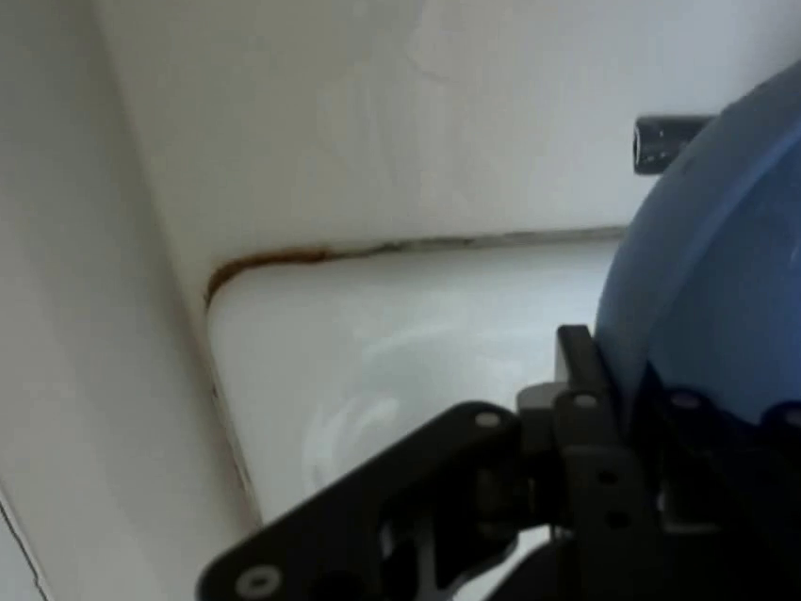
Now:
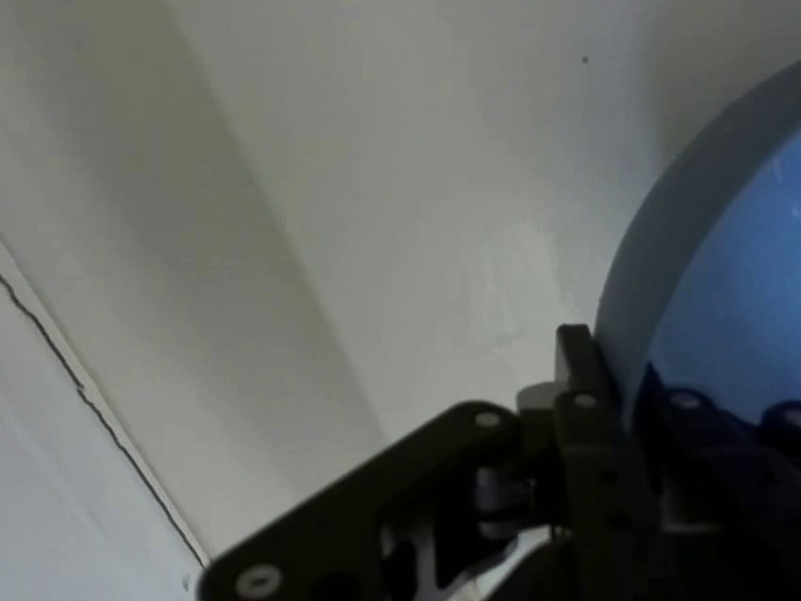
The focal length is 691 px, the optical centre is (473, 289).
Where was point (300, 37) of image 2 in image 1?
out of view
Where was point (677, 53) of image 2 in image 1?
out of view
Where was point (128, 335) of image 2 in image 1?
out of view
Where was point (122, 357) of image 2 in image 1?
out of view
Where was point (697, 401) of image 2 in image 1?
on the gripper
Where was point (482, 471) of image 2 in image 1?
on the gripper
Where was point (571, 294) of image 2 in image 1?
out of view
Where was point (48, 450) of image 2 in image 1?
out of view
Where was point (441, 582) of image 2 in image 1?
on the gripper
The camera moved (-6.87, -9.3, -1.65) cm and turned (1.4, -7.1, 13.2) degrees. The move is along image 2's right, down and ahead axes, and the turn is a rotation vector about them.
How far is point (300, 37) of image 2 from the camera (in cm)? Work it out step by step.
Match in image 1: out of view, so can't triangulate
Estimated depth ≈ 22.5 cm
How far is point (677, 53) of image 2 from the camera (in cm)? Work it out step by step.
Match in image 1: out of view, so can't triangulate
Estimated depth ≈ 21.6 cm
